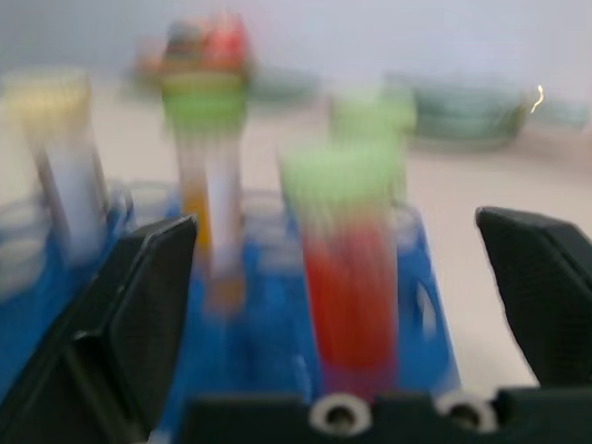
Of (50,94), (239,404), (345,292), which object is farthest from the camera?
(50,94)

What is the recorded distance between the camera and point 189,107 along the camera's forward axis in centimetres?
17.2

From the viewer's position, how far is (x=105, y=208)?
0.218 m

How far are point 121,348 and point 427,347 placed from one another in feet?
0.432

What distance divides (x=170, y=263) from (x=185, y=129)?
0.349ft

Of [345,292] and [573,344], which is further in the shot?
[345,292]

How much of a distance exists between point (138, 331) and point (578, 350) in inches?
2.69

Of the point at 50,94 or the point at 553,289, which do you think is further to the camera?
the point at 50,94

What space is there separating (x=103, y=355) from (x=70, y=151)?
0.159 meters

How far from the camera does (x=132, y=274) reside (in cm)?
7.0

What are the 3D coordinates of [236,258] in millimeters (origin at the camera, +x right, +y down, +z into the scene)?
(-28, 17, 209)

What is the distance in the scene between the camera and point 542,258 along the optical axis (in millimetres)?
75

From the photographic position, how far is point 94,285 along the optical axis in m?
0.067

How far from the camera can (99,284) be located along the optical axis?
68mm

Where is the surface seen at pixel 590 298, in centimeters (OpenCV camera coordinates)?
(4.4, 1.1, 6.4)

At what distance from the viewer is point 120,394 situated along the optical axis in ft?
0.214

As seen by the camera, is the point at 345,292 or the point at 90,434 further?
the point at 345,292

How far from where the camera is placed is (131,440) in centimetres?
7.0

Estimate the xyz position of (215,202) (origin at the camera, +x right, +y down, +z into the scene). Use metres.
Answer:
(-0.035, -0.009, 0.193)

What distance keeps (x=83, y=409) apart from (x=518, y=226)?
0.080 m

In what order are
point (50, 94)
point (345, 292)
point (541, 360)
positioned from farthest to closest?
point (50, 94), point (345, 292), point (541, 360)

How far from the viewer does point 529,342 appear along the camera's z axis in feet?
0.264
